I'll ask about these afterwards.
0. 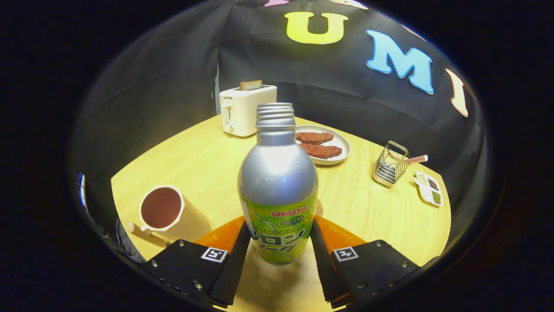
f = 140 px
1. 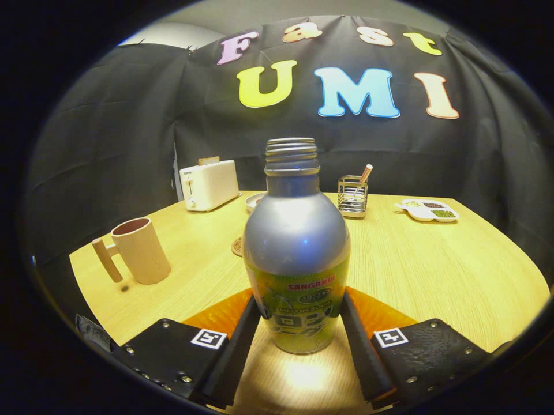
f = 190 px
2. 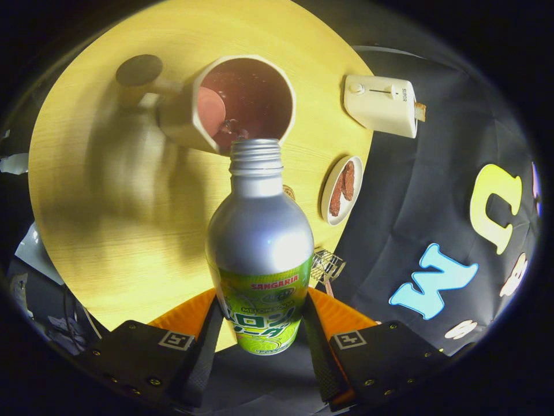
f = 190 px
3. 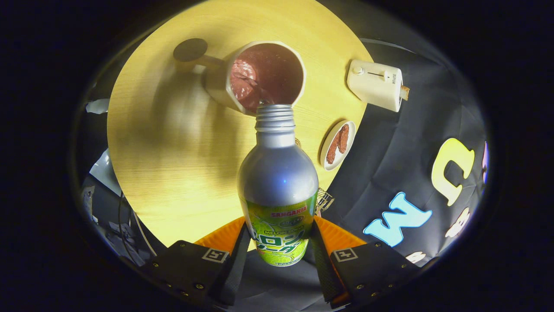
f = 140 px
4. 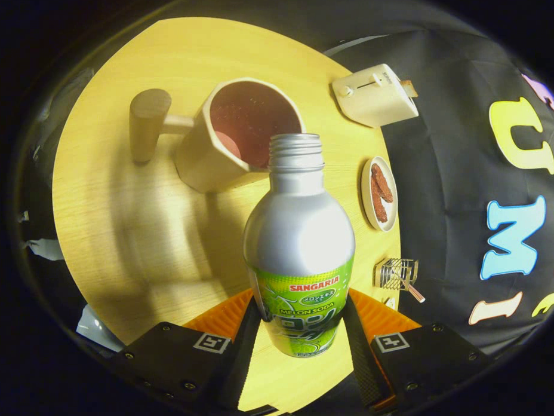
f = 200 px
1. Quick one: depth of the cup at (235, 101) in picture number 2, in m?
About 0.160 m.
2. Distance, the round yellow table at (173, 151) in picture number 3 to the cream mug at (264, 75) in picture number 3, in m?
About 0.184 m.
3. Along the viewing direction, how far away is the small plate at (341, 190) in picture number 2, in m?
About 0.477 m.
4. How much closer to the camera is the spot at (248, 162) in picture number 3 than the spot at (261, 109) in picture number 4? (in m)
0.056 m.
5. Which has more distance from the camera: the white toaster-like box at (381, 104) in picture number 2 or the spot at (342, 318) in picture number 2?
The white toaster-like box at (381, 104) in picture number 2.
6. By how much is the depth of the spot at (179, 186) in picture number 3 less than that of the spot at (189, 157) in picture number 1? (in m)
0.877 m.
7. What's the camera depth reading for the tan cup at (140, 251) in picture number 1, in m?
About 0.225 m.
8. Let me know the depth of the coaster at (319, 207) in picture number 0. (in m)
About 0.244 m.
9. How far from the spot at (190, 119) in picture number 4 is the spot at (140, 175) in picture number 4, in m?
About 0.113 m.
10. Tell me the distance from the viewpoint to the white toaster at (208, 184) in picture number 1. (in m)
About 0.604 m.
